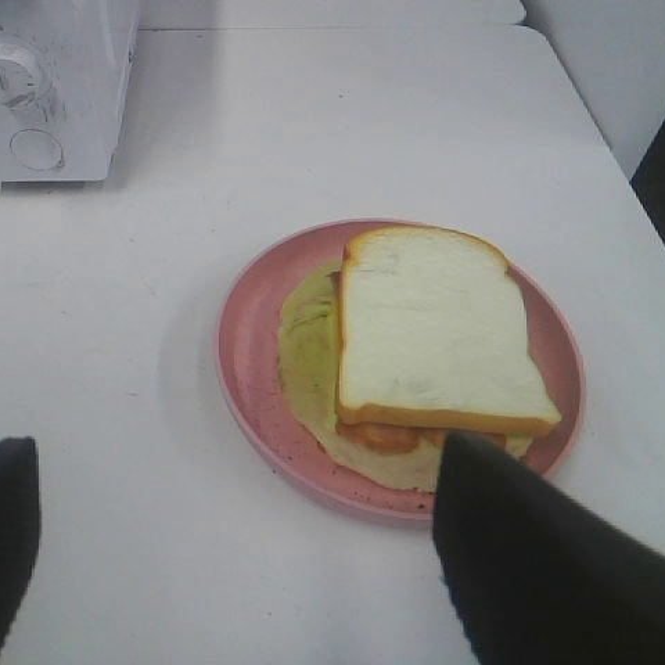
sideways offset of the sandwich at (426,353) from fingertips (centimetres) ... 10.6 right
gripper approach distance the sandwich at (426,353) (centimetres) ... 23.6
